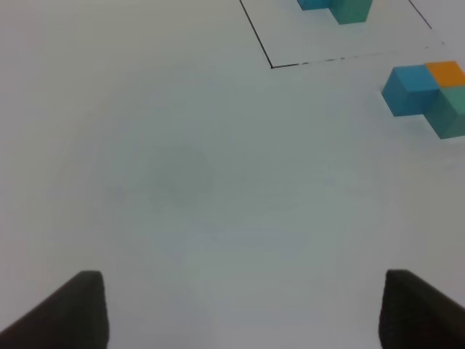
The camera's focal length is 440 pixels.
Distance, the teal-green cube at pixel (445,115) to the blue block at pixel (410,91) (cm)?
4
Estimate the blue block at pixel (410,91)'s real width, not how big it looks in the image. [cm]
6
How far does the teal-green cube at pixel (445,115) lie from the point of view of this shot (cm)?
47
